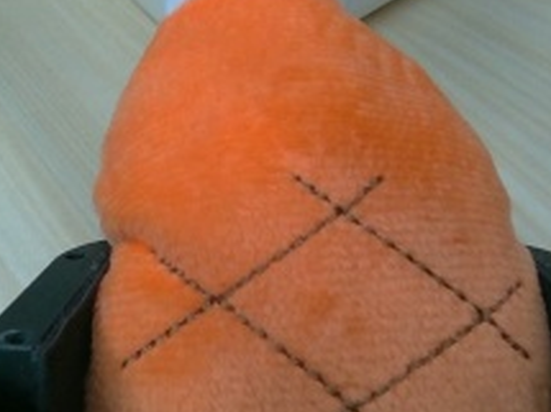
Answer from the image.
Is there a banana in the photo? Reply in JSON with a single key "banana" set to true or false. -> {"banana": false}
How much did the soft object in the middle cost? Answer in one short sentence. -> I can't tell its price from the photo.
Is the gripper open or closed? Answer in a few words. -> Open, with its jaws apart.
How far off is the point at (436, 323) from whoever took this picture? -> 6.8 cm
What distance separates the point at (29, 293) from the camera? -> 7.5 cm
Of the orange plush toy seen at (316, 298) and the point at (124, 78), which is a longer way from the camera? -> the point at (124, 78)
